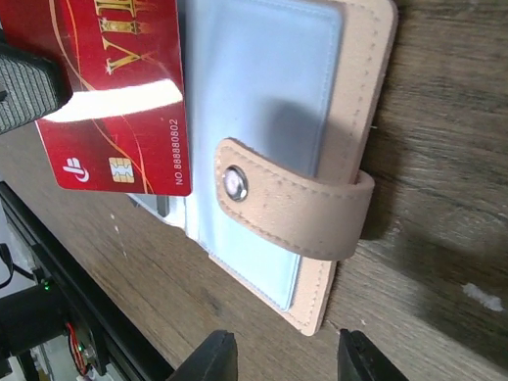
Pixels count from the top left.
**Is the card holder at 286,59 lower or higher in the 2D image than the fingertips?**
Higher.

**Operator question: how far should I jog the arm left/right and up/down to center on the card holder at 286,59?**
0.0 in to the left, then 2.6 in up.

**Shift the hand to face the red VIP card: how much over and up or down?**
2.4 in to the left, then 1.5 in up.

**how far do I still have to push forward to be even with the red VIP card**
About 2.6 in.

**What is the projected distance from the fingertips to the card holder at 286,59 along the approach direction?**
About 1.5 in.

